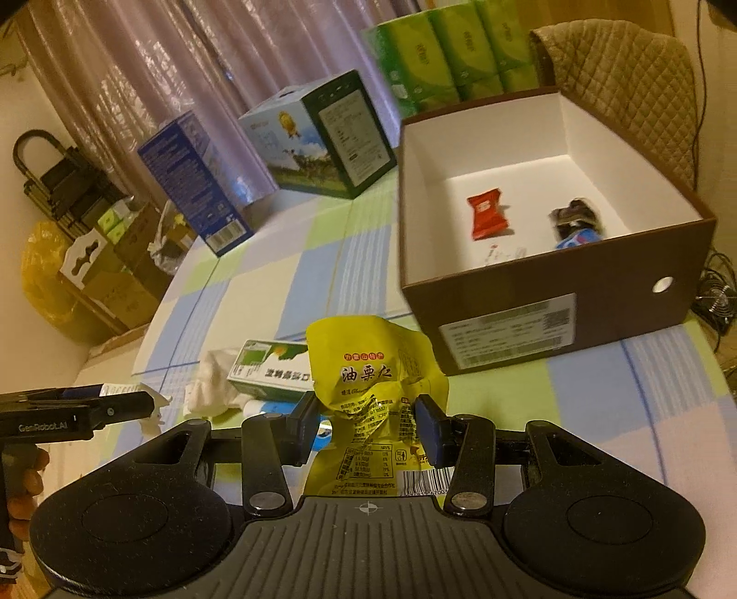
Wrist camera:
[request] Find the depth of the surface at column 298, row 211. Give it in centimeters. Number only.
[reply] 63.2
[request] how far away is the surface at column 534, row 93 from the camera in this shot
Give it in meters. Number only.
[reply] 0.367
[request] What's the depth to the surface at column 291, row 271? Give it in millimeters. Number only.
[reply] 506
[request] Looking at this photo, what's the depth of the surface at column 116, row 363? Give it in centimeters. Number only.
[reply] 117.2
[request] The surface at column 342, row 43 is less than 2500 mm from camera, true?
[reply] yes
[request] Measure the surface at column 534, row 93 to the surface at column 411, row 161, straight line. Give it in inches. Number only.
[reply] 8.6
